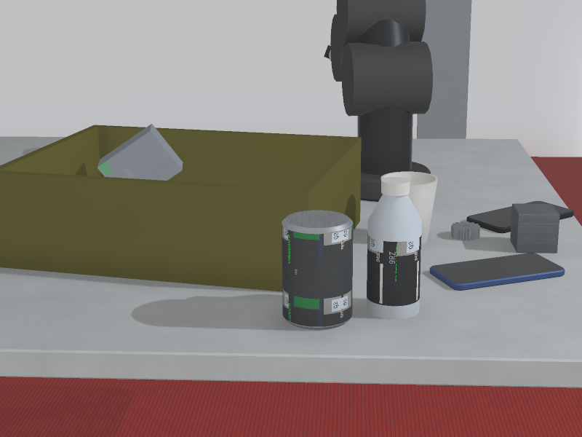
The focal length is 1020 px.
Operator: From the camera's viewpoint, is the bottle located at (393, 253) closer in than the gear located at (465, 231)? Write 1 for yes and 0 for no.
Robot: 1
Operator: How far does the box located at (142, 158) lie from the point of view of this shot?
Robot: It's 1.4 metres away.
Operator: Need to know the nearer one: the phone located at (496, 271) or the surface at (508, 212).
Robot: Closer: the phone located at (496, 271)
